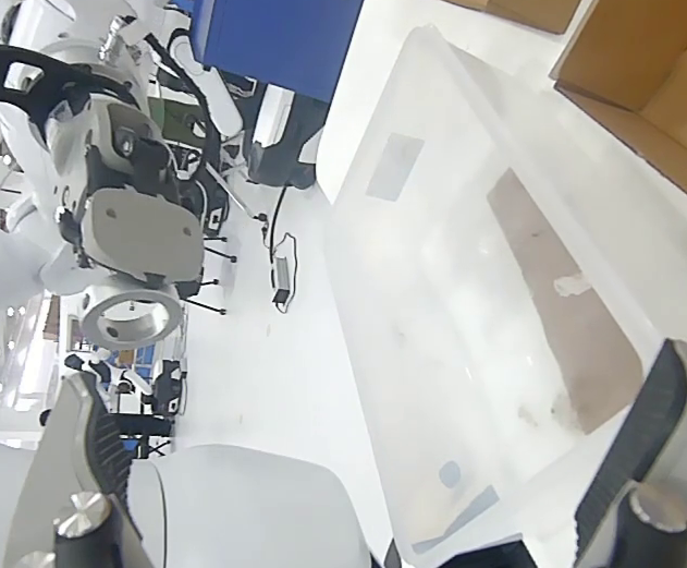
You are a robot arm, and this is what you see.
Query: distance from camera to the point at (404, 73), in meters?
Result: 0.364
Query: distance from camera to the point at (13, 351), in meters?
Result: 4.927
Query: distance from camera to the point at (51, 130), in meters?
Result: 0.296
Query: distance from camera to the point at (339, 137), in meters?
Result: 0.698
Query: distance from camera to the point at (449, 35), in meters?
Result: 0.503
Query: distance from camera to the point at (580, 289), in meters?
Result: 0.325
